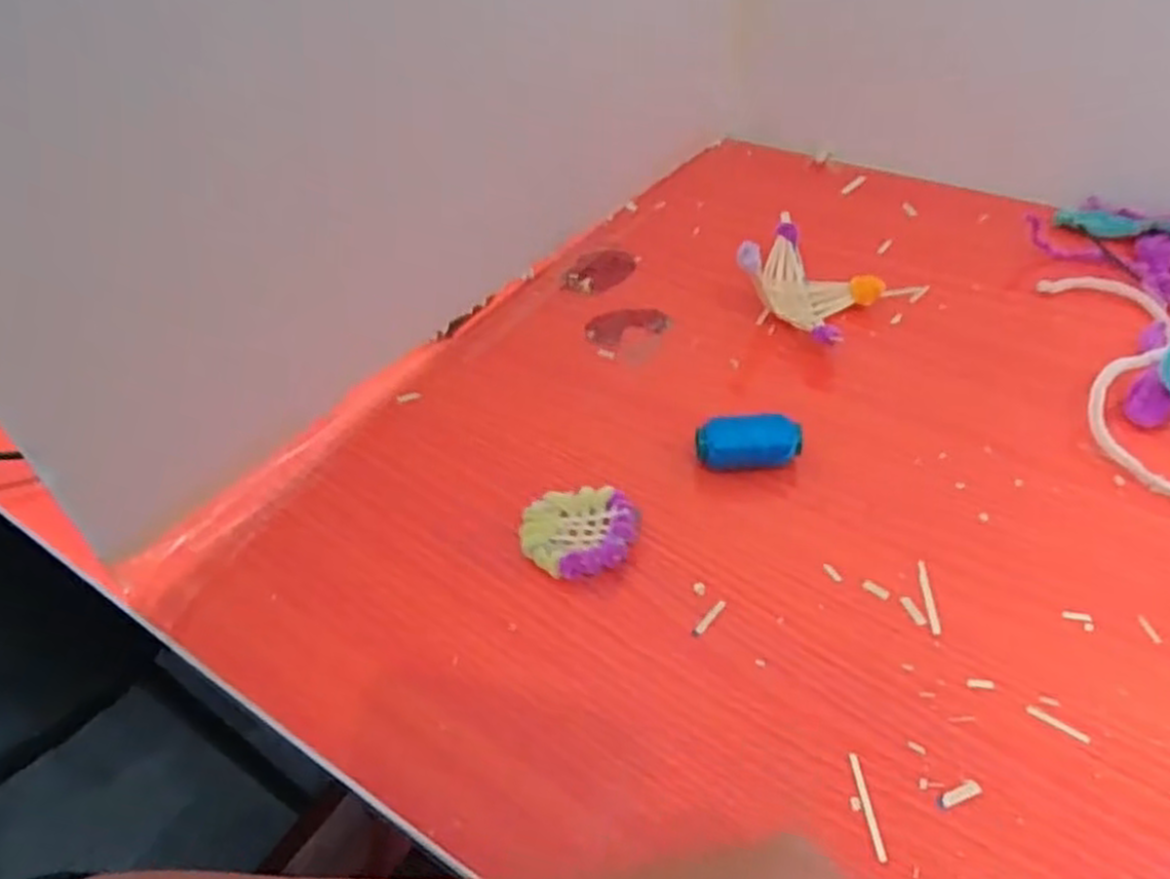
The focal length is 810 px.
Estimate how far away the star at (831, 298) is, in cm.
52.9
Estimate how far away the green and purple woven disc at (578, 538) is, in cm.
40.8
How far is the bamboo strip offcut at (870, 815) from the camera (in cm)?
30.9
